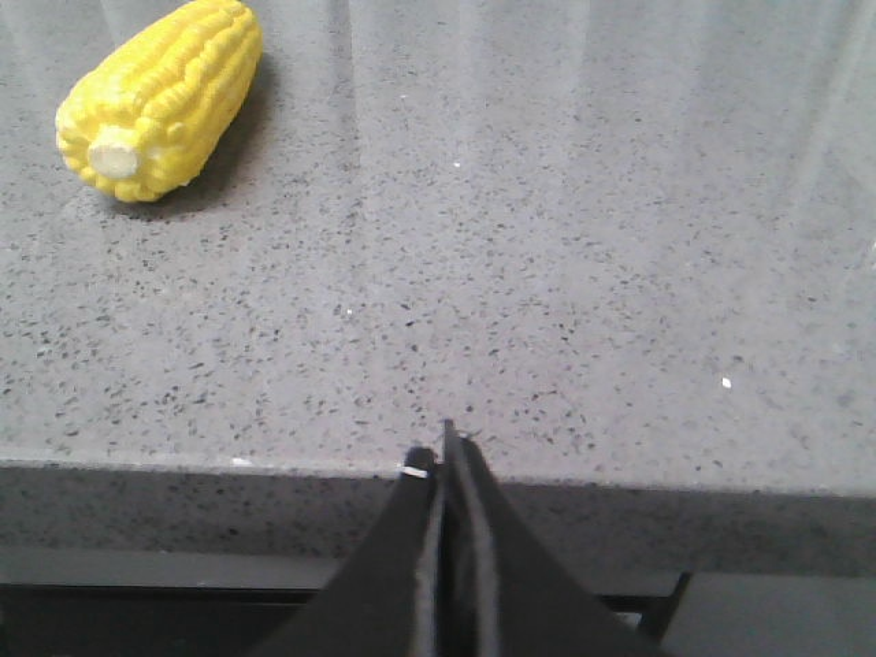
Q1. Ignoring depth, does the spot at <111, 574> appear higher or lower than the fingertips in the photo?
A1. lower

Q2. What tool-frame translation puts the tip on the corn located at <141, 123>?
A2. 0.10m left / 0.05m up / 0.14m forward

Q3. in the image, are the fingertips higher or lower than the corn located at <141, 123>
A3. lower

